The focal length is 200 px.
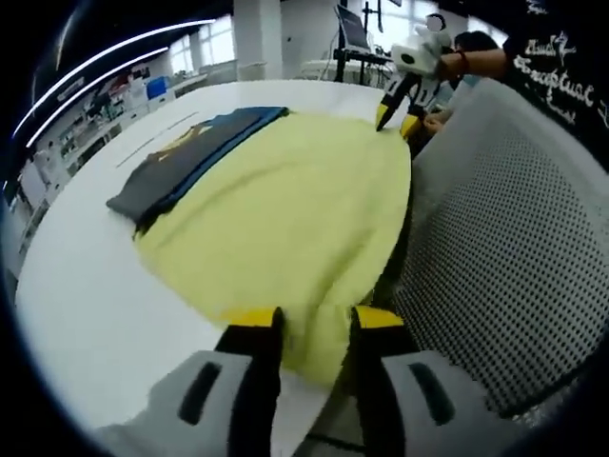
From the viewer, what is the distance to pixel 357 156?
25.1 cm

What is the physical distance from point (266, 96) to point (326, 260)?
557 mm

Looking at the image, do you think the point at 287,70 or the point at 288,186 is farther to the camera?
the point at 287,70

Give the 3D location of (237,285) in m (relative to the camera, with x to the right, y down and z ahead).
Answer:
(-0.057, 0.044, 0.138)

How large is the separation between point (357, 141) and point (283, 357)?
286mm

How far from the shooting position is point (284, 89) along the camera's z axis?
0.546 m

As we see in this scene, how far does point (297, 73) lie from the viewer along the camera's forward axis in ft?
12.267

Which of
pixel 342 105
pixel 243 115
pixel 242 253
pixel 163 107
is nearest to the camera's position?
pixel 242 253

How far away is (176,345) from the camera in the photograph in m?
0.105

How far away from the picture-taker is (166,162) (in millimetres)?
261

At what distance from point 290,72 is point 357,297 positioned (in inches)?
206.01

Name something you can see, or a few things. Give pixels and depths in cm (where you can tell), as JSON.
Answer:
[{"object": "dark folded cloth", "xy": [176, 162], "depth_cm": 25.5}, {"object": "desk", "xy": [76, 286]}, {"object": "yellow garment", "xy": [285, 200], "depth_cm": 19.6}, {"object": "chair", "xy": [495, 238]}]

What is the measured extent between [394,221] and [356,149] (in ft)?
0.442

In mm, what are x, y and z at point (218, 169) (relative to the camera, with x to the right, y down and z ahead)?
(-125, -74, 236)

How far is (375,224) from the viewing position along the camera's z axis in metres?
0.176

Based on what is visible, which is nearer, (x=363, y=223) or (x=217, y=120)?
(x=363, y=223)

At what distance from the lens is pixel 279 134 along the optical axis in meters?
0.293

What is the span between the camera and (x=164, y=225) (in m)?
0.177
